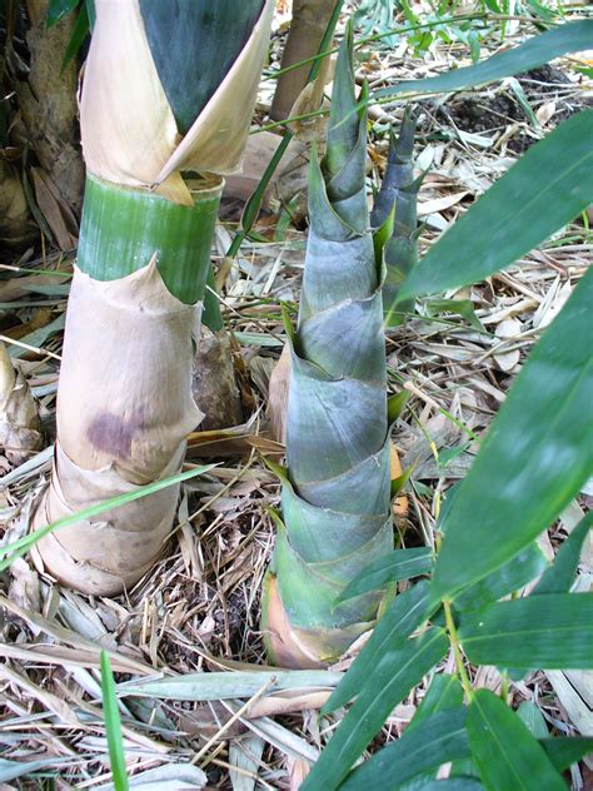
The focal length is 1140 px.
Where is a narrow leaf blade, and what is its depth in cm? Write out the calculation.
Position in the image: (507, 749)
Edges: (472, 701), (539, 790)
Size in pixels = sqrt((539 - 472)**2 + (790 - 701)**2) = 111 px
Physical size ~ 6.7 cm
Depth = focal length * physical size / size in pixels = 1140 * 6.7 / 111 = 68.8 cm
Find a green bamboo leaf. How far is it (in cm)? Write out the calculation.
Position in the image: (375, 706)
Edges: (309, 790), (437, 628)
Size in pixels = sqrt((437 - 309)**2 + (790 - 628)**2) = 206 px
Physical size ~ 14.1 cm
Depth = focal length * physical size / size in pixels = 1140 * 14.1 / 206 = 78.0 cm
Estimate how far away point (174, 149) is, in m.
0.880
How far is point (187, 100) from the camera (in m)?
0.871
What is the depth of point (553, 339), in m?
0.589
